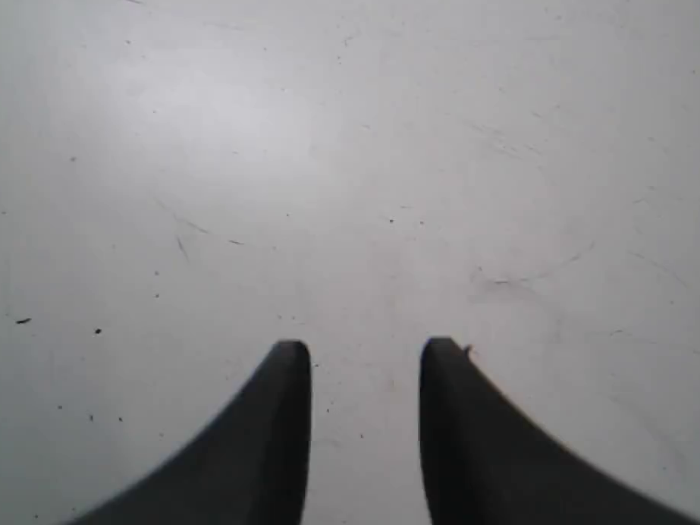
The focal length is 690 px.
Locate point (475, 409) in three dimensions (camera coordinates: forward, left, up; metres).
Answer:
(0.091, -0.016, -0.019)

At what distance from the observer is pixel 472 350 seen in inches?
10.32

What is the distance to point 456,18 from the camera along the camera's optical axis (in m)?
0.283

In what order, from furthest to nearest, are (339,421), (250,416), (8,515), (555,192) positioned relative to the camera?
(555,192)
(339,421)
(8,515)
(250,416)

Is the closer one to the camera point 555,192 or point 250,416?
point 250,416

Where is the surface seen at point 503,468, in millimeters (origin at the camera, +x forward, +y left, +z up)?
(76, -17, -22)

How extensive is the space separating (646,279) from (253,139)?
16.9 centimetres

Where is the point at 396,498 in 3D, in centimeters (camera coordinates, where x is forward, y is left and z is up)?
(24.6, -1.6, -8.3)

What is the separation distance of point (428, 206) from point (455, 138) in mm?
31

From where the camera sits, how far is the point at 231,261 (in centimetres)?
24.6

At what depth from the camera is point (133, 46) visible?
249 mm

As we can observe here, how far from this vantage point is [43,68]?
0.240 metres

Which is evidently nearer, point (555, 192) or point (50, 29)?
point (50, 29)

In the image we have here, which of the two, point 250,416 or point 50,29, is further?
point 50,29

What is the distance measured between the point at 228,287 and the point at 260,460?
6.64 inches

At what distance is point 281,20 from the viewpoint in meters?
0.267

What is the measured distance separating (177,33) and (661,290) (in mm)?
217

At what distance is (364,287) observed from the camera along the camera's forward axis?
0.840 ft

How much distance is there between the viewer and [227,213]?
248 mm

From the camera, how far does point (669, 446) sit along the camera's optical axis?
275mm

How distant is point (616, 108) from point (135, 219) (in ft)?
0.665

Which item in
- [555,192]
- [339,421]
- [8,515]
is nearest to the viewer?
[8,515]

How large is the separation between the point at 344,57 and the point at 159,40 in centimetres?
6.9
